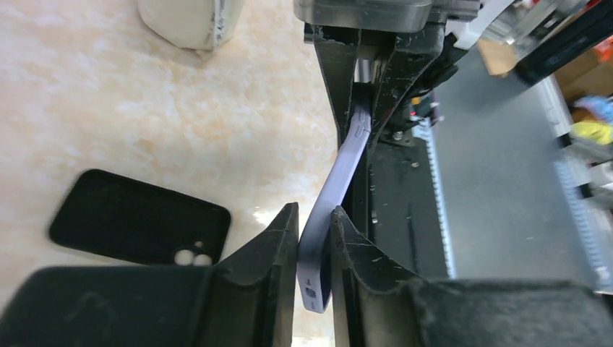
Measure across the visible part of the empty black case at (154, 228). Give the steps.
Physical span ~ 15.2 cm
Edges: (63, 202), (222, 248)
Span in the image = sqrt((222 - 63)**2 + (248 - 202)**2) = 166 px
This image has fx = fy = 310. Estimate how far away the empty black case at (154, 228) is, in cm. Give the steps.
Depth = focal length * physical span / span in the image = 310 * 15.2 / 166 = 28.4 cm
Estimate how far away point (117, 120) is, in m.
0.338
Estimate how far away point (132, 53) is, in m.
0.379
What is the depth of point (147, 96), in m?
0.364
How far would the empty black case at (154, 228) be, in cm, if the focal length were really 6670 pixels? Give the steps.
Depth = focal length * physical span / span in the image = 6670 * 15.2 / 166 = 610.7 cm
